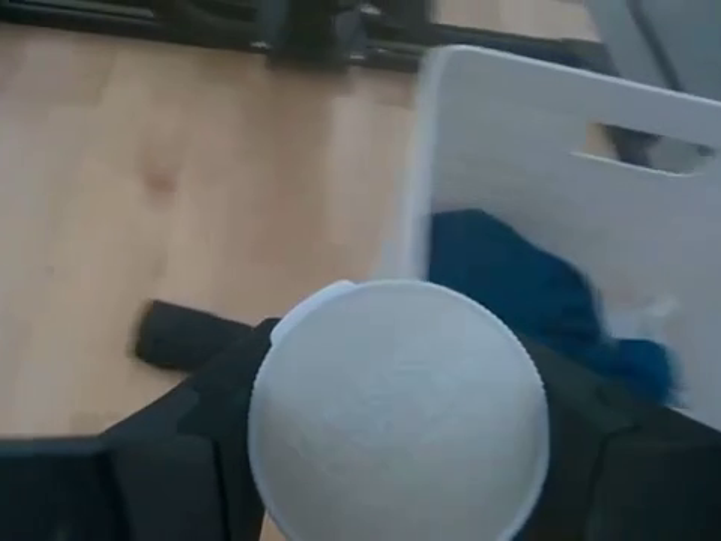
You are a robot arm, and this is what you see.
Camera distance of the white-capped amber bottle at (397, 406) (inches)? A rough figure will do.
3 inches
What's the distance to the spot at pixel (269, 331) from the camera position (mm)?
98 millimeters
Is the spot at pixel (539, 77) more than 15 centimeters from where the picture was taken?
yep
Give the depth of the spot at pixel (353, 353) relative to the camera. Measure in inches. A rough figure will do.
3 inches
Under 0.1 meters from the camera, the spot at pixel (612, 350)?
nope
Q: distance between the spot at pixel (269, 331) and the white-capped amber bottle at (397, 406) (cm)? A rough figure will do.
3 centimeters
